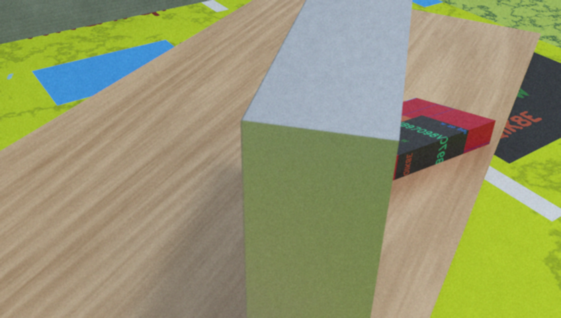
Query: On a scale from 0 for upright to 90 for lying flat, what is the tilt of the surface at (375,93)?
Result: 90°
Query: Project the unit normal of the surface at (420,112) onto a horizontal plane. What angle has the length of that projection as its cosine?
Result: 76°
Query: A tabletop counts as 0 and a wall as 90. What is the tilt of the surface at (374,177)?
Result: 90°
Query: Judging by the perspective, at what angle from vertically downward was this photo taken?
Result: 55°
